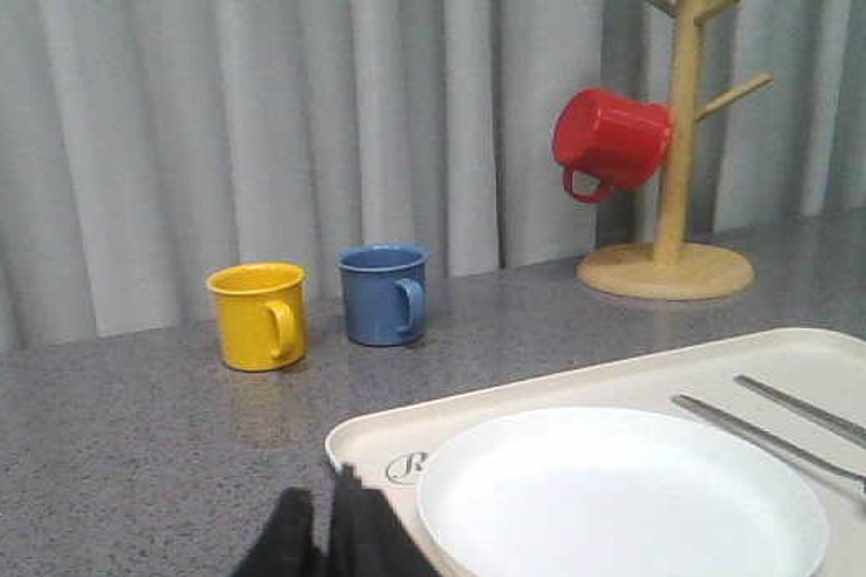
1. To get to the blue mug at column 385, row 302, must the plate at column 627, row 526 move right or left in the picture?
Left.
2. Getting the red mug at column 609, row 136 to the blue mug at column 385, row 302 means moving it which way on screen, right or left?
Left.
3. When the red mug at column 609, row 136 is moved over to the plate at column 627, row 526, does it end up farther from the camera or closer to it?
Closer.
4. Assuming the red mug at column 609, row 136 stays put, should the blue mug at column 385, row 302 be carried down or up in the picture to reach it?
Up.
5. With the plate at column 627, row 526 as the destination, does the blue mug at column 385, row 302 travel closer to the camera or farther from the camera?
Closer.
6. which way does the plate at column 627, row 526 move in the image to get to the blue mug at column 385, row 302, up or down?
Up.
